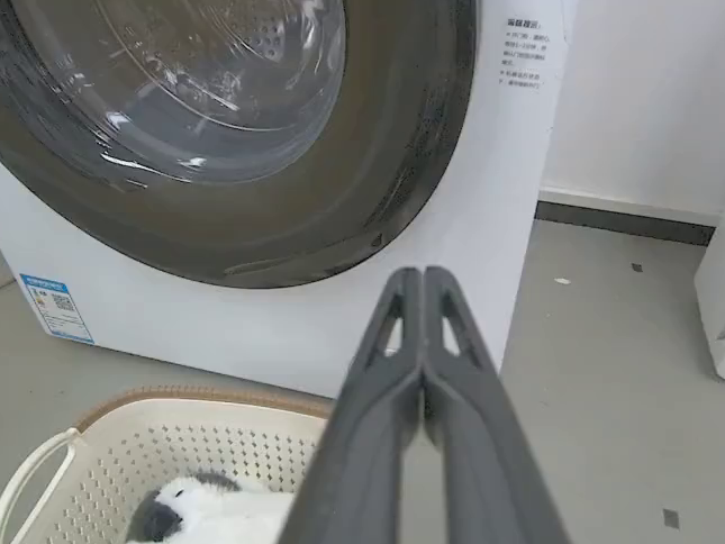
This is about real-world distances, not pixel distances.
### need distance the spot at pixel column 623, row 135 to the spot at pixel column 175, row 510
818 mm.

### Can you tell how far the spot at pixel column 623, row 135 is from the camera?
869 mm.

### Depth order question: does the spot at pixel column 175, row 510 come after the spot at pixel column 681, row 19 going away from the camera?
No.

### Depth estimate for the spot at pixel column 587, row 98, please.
852 mm.

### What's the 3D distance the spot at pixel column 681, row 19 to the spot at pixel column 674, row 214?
328 mm.

